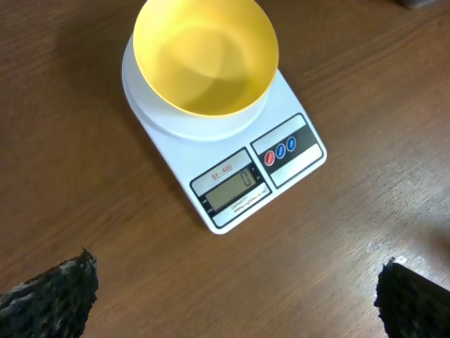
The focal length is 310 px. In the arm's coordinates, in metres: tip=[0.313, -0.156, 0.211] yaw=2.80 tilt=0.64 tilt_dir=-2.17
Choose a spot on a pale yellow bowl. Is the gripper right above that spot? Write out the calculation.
Pale yellow bowl: at (205, 56)
Where the gripper would land: (199, 235)
Gap right in the image ≈ -0.002 m
Gap up in the image ≈ 0.170 m
Image right, in the arm's axes = (cos(yaw), sin(yaw)) = (cos(2.80), sin(2.80)) = (-0.942, 0.335)
Image up, in the arm's axes = (-sin(yaw), cos(yaw)) = (-0.335, -0.942)
Move = gap right × image right + gap up × image up = -0.002 × (-0.942, 0.335) + 0.170 × (-0.335, -0.942) = (-0.055, -0.161) m
New position = tip + move = (0.313, -0.156) + (-0.055, -0.161) = (0.258, -0.317) m
Distance to move = √((-0.055)² + (-0.161)²) = 0.170 m
Lined up (within 0.02 m)? 0.170 ≥ 0.02, so no
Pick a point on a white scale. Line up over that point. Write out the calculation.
White scale: at (289, 160)
Where the gripper would land: (199, 235)
Gap right in the image ≈ 0.091 m
Gap up in the image ≈ 0.079 m
Image right, in the arm's axes = (cos(yaw), sin(yaw)) = (cos(2.80), sin(2.80)) = (-0.942, 0.335)
Image up, in the arm's axes = (-sin(yaw), cos(yaw)) = (-0.335, -0.942)
Move = gap right × image right + gap up × image up = 0.091 × (-0.942, 0.335) + 0.079 × (-0.335, -0.942) = (-0.112, -0.044) m
New position = tip + move = (0.313, -0.156) + (-0.112, -0.044) = (0.201, -0.200) m
Distance to move = √((-0.112)² + (-0.044)²) = 0.120 m
Lined up already (within 0.02 m)? 0.120 ≥ 0.02, so no
